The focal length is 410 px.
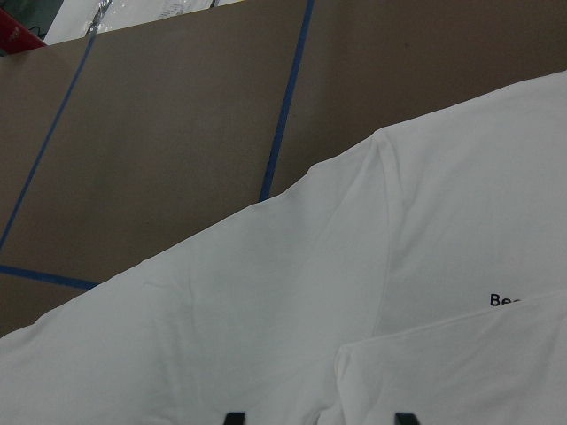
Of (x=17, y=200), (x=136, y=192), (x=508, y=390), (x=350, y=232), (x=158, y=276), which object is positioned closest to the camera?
(x=508, y=390)

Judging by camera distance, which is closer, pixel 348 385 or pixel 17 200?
pixel 348 385

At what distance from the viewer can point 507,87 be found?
345mm

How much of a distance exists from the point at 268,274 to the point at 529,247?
0.207 m

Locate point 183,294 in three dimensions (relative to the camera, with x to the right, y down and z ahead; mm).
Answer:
(-99, 81, 401)

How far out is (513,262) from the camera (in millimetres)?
293

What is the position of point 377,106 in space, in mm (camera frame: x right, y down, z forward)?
(89, -100, 393)

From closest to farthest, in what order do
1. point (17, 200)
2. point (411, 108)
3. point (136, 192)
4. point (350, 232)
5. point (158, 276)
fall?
point (350, 232) < point (411, 108) < point (158, 276) < point (136, 192) < point (17, 200)

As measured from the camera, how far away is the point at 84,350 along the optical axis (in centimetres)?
42.5

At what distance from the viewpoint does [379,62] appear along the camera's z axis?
0.412m

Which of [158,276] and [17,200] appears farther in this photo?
[17,200]

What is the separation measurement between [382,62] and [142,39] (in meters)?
0.387

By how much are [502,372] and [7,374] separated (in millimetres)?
498

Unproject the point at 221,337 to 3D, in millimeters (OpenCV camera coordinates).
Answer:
(-56, 113, 366)

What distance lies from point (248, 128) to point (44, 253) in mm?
305

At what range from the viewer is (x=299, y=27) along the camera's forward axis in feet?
1.578

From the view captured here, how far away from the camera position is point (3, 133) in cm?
67.9

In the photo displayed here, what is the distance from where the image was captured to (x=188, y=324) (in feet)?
1.262

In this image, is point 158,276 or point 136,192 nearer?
point 158,276

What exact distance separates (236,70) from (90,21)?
0.644m

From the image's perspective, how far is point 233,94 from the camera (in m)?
0.482

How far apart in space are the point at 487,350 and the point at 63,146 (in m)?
0.583

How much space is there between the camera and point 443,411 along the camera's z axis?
0.902 ft
